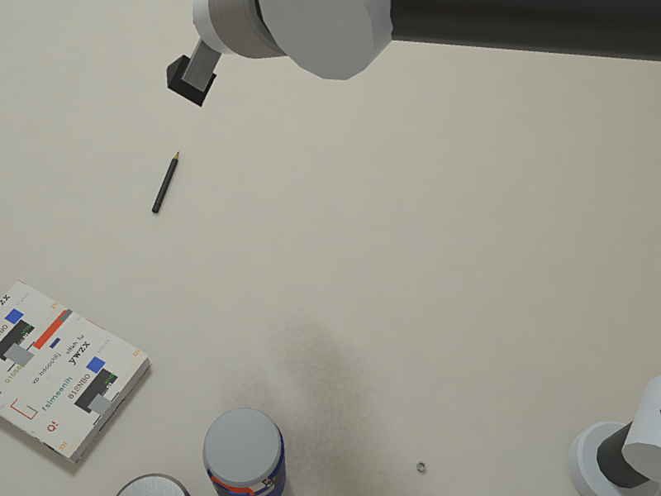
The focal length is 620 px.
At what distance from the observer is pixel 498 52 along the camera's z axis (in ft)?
3.531

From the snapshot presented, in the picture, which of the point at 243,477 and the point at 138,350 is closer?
the point at 243,477

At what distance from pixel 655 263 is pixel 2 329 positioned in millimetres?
843

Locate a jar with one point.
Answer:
(244, 454)

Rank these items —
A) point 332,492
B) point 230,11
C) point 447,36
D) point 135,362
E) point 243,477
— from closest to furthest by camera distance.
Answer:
point 447,36 → point 230,11 → point 243,477 → point 332,492 → point 135,362

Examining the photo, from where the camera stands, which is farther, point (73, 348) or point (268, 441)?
point (73, 348)

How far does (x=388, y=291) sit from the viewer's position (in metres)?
0.811

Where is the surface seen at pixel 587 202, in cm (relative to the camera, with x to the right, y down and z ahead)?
(37.5, -6.7, 90.7)

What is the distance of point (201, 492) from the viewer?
2.189 ft

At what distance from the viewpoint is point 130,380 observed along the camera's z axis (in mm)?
714

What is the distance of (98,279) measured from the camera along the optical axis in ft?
2.626

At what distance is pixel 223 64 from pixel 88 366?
1.804 ft

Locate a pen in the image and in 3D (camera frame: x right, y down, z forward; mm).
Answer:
(165, 184), at (-232, -89, 876)

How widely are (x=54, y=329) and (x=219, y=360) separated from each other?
0.196 metres

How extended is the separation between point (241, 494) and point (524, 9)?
46.8 cm

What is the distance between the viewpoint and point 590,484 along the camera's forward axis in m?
0.659

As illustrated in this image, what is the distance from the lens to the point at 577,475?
677mm

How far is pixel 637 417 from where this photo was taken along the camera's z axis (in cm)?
57.9

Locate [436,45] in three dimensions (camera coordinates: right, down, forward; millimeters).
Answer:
(184, -351, 1079)
